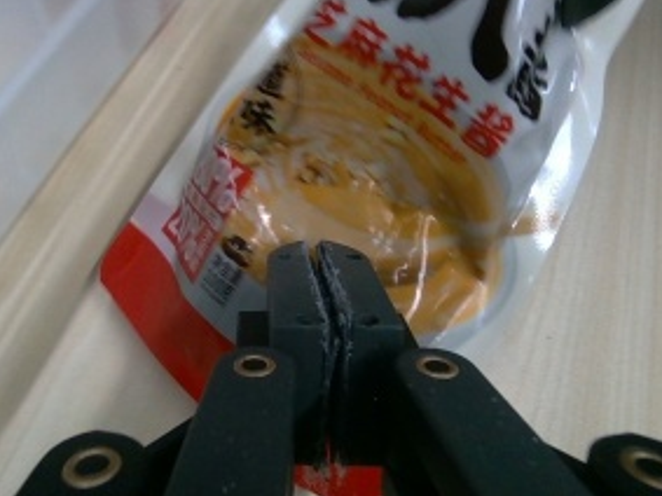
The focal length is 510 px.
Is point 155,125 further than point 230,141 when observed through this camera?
Yes

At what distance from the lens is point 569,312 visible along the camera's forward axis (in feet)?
0.585

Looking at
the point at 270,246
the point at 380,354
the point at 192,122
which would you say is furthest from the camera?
the point at 192,122

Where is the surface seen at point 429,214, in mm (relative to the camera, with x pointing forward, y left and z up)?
(127, -23, 8)

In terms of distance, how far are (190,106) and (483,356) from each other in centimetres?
12.8

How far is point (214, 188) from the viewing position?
100 millimetres

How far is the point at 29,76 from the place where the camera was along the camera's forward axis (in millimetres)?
109

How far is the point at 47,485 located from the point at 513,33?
12.5 centimetres

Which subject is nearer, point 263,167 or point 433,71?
point 263,167

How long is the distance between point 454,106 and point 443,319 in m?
0.051

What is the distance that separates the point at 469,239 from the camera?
0.442 ft

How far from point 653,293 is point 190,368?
0.530 feet

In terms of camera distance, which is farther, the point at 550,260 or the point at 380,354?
the point at 550,260

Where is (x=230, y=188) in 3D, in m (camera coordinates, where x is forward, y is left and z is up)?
(0.099, 0.020, 0.012)

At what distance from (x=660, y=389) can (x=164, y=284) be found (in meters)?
0.158

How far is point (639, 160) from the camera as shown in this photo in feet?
0.716

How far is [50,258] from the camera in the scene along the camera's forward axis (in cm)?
14.1

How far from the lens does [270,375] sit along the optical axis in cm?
6.3

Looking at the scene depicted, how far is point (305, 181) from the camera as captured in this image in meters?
0.106

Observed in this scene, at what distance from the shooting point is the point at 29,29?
0.557ft

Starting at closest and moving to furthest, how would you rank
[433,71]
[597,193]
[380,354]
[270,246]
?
[380,354]
[270,246]
[433,71]
[597,193]

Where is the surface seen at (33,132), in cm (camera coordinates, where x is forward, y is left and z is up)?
(12.4, 7.8, 3.0)

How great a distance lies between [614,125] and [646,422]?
12.0 centimetres
